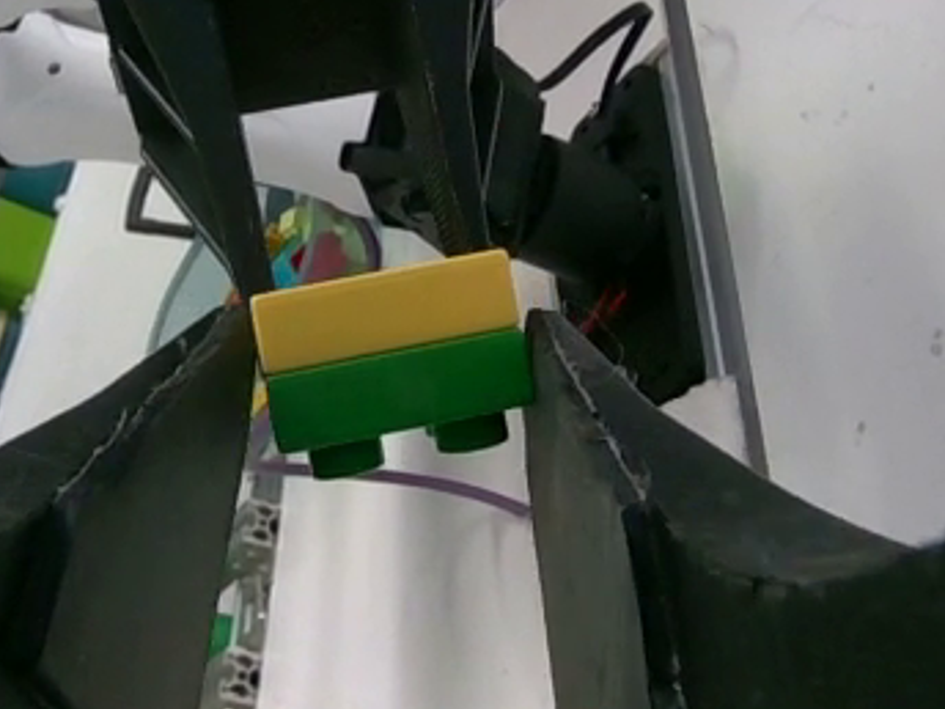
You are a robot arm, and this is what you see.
(1) How far is the green brick seen at x=451, y=380 from the end effector fingertips, in mm? Digits only.
Solution: 20
